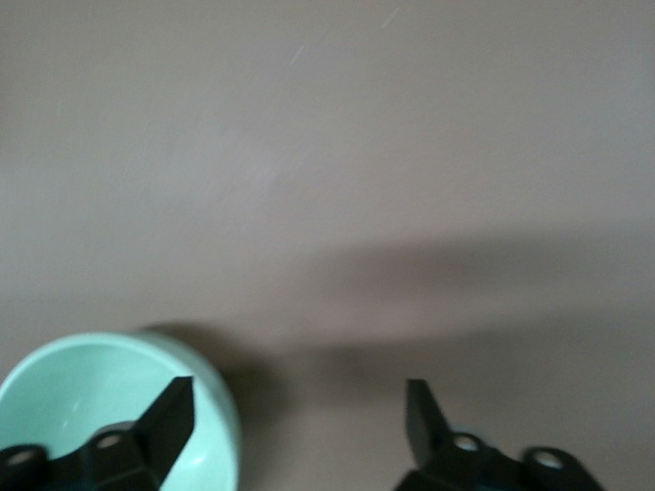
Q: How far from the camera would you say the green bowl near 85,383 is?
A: Looks like 9.2 inches.
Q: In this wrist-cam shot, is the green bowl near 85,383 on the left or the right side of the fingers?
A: The answer is left.
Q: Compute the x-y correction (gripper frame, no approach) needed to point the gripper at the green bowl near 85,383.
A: You'd move 5.3 inches left and 1.2 inches down.
